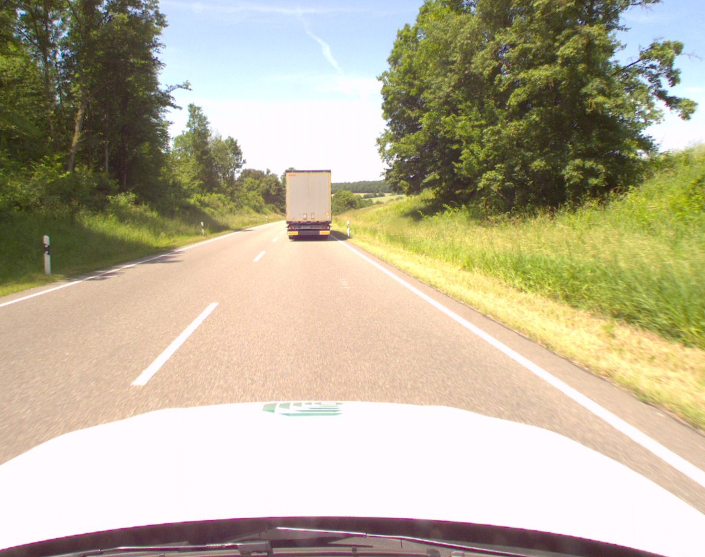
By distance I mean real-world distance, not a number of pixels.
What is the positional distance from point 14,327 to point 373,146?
36.4 metres

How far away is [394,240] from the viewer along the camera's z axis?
2428 centimetres

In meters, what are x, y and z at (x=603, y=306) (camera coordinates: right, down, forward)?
(3.74, 0.37, 8.22)

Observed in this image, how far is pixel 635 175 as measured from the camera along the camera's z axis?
19076 millimetres

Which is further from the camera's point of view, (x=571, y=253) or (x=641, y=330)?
(x=571, y=253)

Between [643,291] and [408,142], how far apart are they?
26.5 metres

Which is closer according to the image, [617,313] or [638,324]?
[638,324]

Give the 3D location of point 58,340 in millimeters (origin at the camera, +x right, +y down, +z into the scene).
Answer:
(-3650, 766, 5961)

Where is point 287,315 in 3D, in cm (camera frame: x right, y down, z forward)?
(-101, 54, 757)

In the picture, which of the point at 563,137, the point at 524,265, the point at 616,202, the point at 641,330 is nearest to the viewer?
the point at 641,330

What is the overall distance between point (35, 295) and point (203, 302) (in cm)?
372

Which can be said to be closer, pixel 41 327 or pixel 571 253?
pixel 41 327

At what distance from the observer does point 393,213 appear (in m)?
44.5

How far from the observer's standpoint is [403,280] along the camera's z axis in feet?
37.9

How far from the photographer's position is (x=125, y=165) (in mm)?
47201

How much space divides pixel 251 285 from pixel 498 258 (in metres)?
5.63

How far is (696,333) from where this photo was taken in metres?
6.56

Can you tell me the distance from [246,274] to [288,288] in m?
2.74

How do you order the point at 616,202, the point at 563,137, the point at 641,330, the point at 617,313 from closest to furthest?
the point at 641,330 < the point at 617,313 < the point at 616,202 < the point at 563,137

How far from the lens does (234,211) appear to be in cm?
7736

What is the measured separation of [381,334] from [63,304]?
583 cm

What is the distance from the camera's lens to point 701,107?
1738 centimetres

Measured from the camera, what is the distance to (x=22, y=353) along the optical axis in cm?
542
